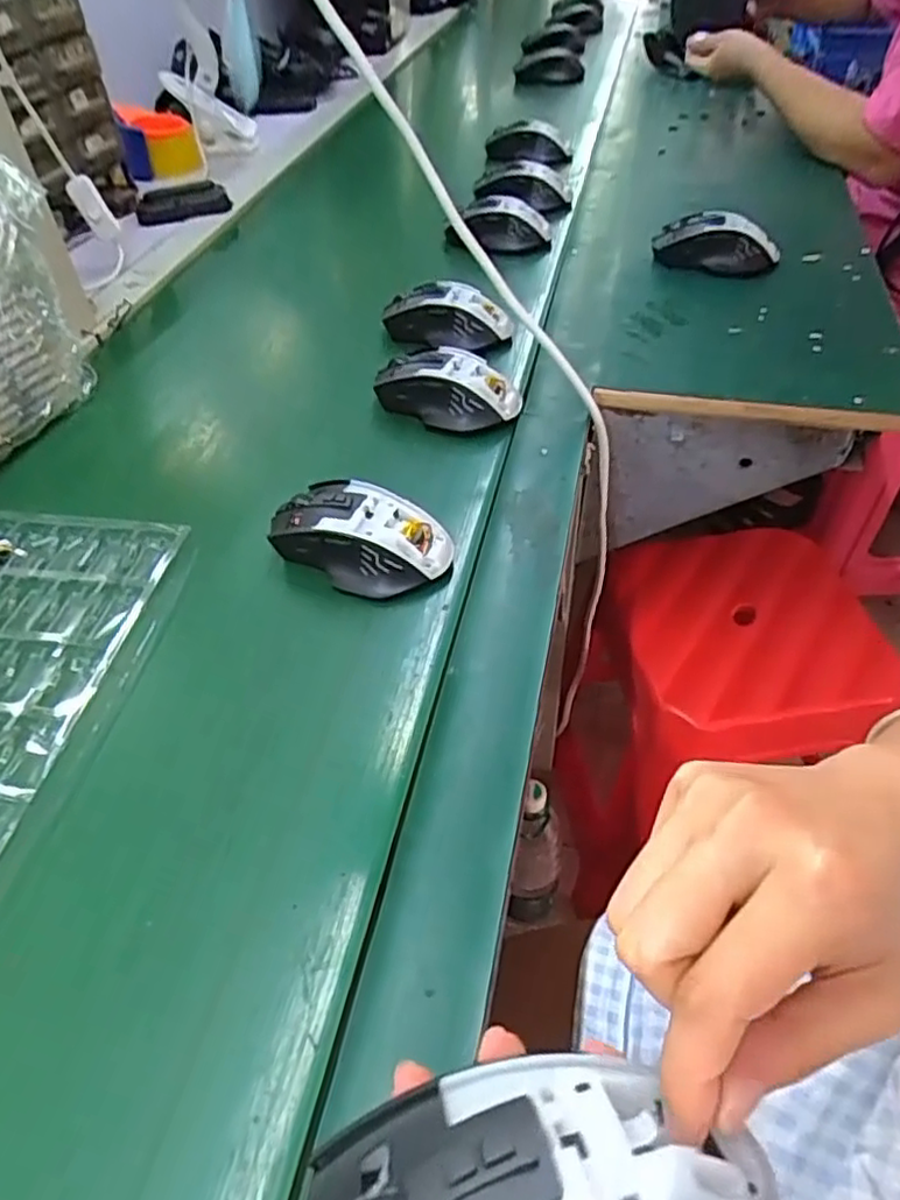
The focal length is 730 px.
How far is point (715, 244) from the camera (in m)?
0.665
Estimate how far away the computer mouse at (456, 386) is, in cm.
55.6
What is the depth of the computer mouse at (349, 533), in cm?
45.0
